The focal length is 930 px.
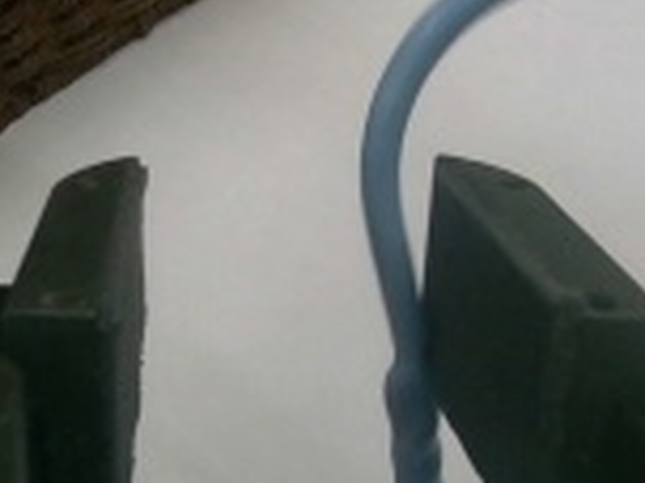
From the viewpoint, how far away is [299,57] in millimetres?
328

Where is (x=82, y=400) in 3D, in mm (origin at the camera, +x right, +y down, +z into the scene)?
(-20, 13, 76)

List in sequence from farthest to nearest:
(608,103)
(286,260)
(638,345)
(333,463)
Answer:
(608,103) → (286,260) → (333,463) → (638,345)

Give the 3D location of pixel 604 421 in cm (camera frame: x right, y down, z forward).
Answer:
(2.2, 1.4, 7.8)

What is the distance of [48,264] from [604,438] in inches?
1.93

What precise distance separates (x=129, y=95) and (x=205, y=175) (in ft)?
0.163

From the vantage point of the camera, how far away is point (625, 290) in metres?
0.079

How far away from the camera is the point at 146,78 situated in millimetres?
327

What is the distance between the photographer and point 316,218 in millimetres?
284

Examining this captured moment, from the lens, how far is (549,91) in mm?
311

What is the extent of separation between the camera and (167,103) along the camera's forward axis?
319mm

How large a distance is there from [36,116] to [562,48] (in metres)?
0.184

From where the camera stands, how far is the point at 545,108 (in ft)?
1.006

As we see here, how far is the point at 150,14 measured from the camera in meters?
0.337

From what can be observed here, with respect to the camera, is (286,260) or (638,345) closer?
(638,345)

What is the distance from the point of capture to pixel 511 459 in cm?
8.6

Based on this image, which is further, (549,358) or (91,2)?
(91,2)

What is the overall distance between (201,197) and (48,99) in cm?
7.7

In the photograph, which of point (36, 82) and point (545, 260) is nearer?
point (545, 260)

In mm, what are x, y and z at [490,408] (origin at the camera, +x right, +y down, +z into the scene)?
(15, 15, 89)

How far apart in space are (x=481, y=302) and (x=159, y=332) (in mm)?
184

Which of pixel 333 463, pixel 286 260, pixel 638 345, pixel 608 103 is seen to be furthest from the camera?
pixel 608 103
